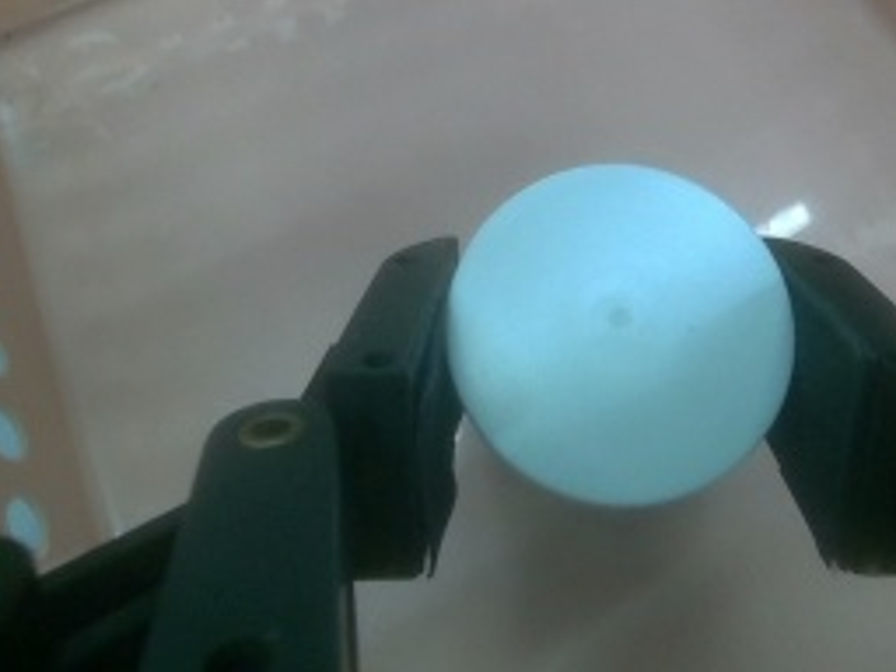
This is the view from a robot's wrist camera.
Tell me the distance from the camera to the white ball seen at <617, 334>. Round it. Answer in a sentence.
In camera coordinates, the white ball seen at <617, 334> has a depth of 0.07 metres.
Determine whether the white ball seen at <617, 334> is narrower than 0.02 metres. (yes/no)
No.
